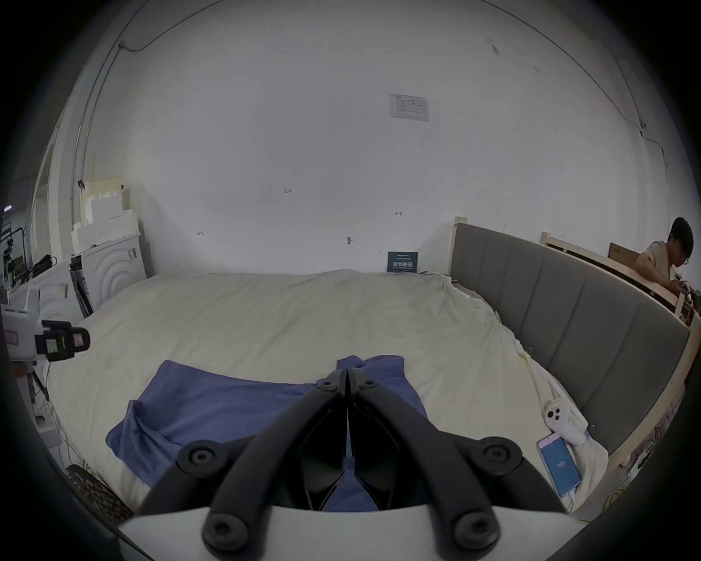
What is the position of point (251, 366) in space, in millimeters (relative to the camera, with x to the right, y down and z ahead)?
(-252, 215, 456)

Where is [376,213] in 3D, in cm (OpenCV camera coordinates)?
(14.1, -37.0, 108.6)

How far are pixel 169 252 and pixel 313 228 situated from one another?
1.154 meters

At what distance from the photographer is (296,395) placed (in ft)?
1.253

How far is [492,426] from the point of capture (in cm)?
27.8

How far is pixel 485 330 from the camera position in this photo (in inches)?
21.79

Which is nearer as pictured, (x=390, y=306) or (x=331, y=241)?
(x=390, y=306)

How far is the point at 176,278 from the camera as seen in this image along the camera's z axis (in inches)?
39.76

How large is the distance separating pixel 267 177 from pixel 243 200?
0.198 meters

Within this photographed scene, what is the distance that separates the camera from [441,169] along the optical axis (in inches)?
38.88

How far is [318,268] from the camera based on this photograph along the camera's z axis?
1.194m

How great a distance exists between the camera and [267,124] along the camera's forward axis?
892mm

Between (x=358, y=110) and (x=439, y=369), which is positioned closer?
(x=439, y=369)

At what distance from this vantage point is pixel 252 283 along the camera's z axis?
97.0 centimetres

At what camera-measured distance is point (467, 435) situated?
10.85 inches

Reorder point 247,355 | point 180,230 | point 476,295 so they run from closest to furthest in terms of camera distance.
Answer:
point 247,355 → point 476,295 → point 180,230

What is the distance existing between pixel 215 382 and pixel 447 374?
0.546 meters

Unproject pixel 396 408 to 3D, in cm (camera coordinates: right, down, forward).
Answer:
(1.7, 4.8, 6.7)

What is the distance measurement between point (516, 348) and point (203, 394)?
0.806m

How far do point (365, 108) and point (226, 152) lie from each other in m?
0.845

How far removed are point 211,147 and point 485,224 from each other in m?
1.784

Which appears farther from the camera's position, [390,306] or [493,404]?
[390,306]

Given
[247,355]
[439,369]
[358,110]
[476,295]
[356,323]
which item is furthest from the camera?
[358,110]
